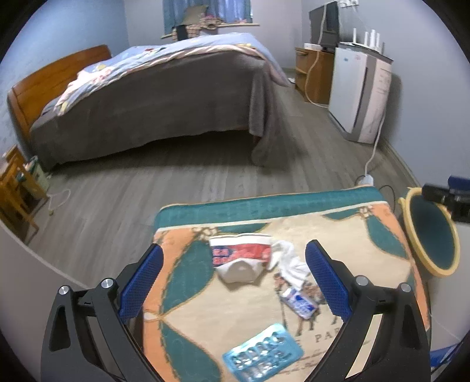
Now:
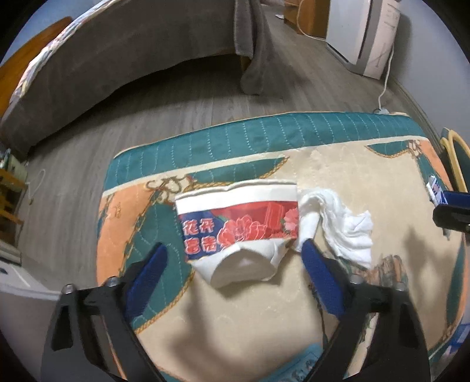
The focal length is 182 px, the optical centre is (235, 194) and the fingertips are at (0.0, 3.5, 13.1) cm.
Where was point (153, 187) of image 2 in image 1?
[195, 231]
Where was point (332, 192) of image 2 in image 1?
[290, 243]
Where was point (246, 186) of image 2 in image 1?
[245, 235]
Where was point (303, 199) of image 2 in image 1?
[273, 244]
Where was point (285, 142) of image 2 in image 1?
[269, 214]
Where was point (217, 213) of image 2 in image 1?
[230, 247]
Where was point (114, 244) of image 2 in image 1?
[167, 258]
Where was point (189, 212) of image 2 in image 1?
[216, 245]
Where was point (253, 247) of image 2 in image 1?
[246, 260]
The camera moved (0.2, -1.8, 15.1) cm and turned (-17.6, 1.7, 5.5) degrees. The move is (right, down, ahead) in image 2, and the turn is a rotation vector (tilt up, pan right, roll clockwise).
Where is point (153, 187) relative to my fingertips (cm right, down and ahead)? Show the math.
Same point in image 1: (195, 231)
Lens distortion: too large to triangulate
Depth by eye ≈ 16.1 cm
Right of the camera ≈ -7.9 cm
Down from the camera ≈ -0.6 cm
From the fingertips = (right, down, depth) - fingertips = (-7.9, -0.6, 16.1) - (0.0, 3.5, 13.1) = (-7.9, -4.1, 3.0) cm
Would the fingertips close on that exact spot? no
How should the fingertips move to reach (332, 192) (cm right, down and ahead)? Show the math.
Same point in image 1: (290, 243)
Lens distortion: noticeable, but triangulation still works here
Without the rotation = (290, 243) rotated by (17.6, -1.7, -5.5) degrees = (284, 181)
Parallax in x = 284 - 332 = -48 px
Pixels from centre = 284 - 235 = 49 px
Depth = (focal length * move right - pixels from centre * move ahead) / parallax = (182 * 0.2 - 49 * 15.1) / (-48) = (36.4 - 739.9) / (-48) = -703.5 / (-48) = 14.7 cm
Right of the camera ≈ 8.8 cm
Down from the camera ≈ -0.1 cm
From the fingertips = (right, down, depth) - fingertips = (8.8, -0.1, 14.7) - (0.0, 3.5, 13.1) = (8.8, -3.6, 1.6) cm
Would the fingertips close on that exact spot? no
